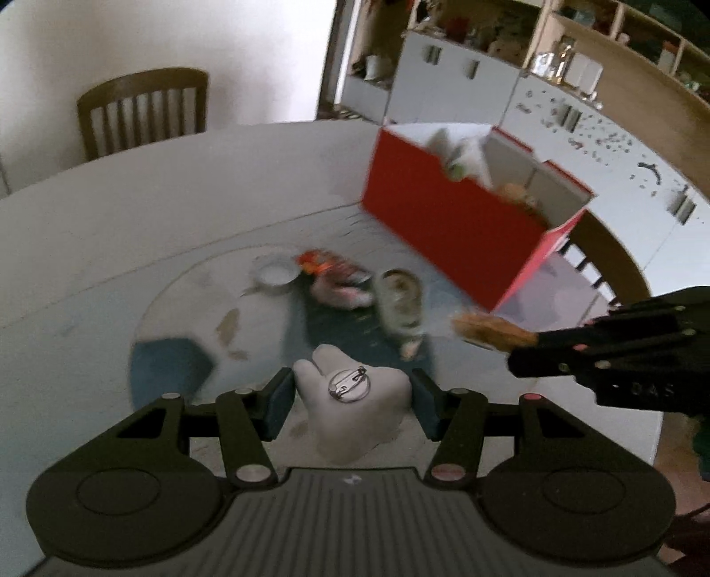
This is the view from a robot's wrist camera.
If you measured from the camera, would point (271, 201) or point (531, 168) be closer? Between point (271, 201) and point (531, 168), the one closer to the camera is point (271, 201).
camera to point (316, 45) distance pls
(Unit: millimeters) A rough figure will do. The range from the camera to point (316, 45) is 1037 mm.
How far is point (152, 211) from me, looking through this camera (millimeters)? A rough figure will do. The estimated depth of point (152, 211) from the camera is 334 mm.
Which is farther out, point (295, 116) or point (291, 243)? Between point (291, 243) and point (295, 116), the one that lies farther from the camera is point (295, 116).
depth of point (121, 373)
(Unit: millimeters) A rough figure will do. From the viewpoint of this photo, point (121, 373) is 206 mm away.
